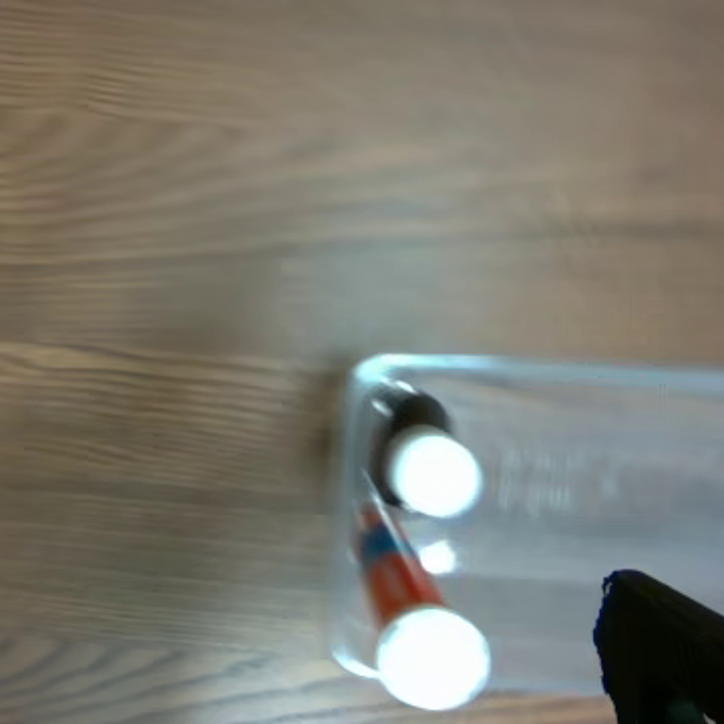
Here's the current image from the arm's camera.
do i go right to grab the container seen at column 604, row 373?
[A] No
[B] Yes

B

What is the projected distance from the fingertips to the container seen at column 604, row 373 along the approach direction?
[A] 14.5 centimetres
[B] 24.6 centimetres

B

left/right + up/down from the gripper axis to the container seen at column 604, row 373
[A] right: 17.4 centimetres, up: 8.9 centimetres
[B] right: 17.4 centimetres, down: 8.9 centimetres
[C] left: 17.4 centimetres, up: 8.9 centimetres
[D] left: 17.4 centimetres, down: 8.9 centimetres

B

